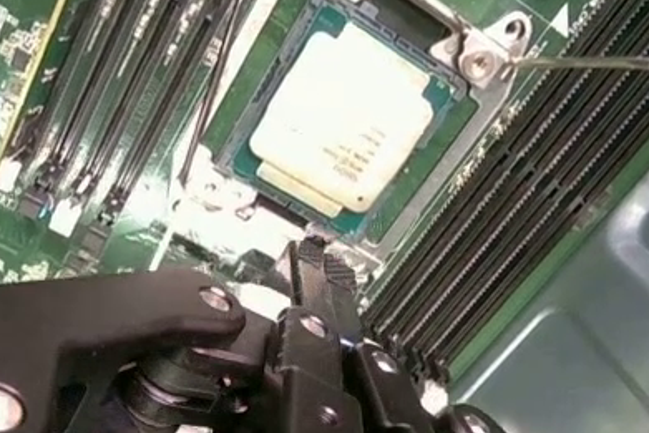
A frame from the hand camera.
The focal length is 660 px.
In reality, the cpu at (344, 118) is 0.042 m wide.
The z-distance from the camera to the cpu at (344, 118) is 0.187 m.
